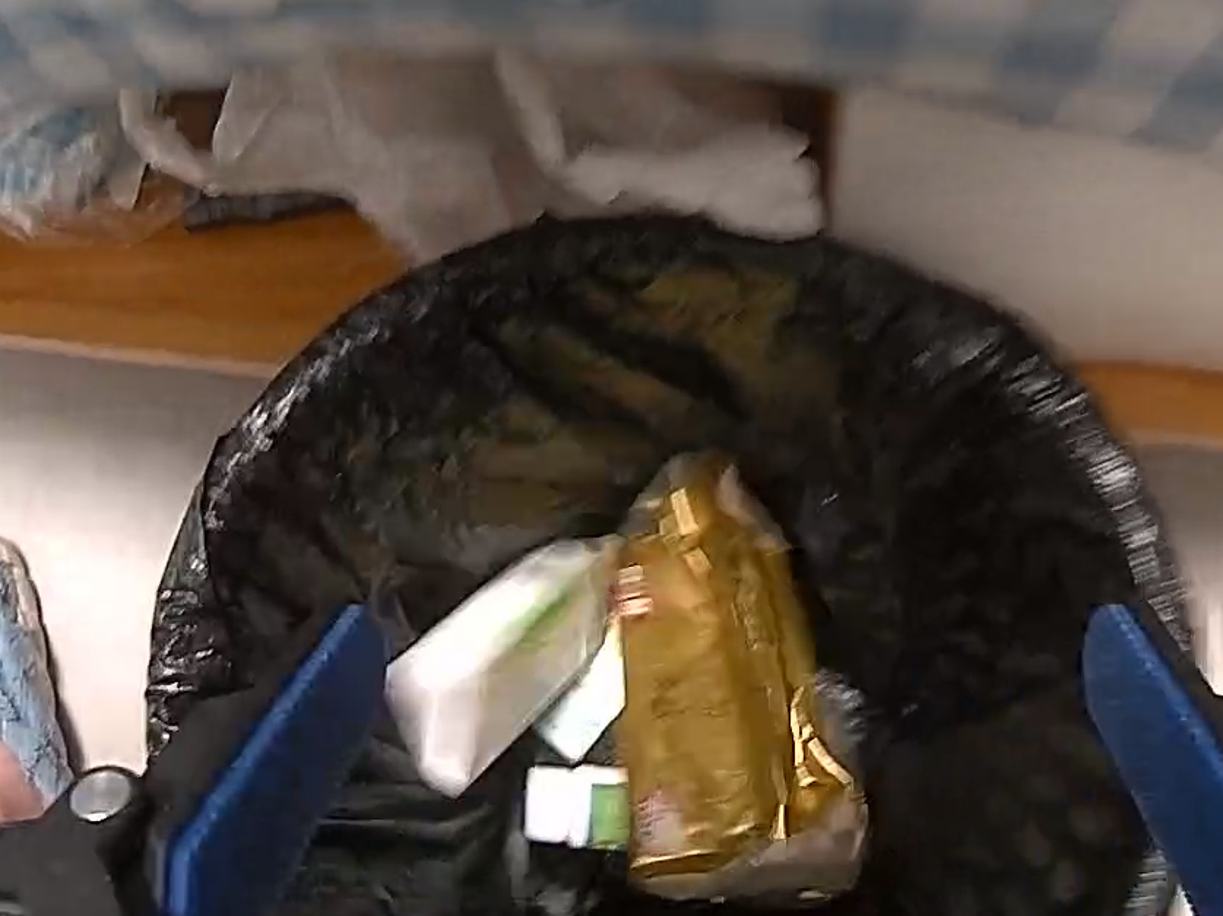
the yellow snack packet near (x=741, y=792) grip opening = 6.6 cm.
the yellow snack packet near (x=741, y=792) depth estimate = 27.2 cm.
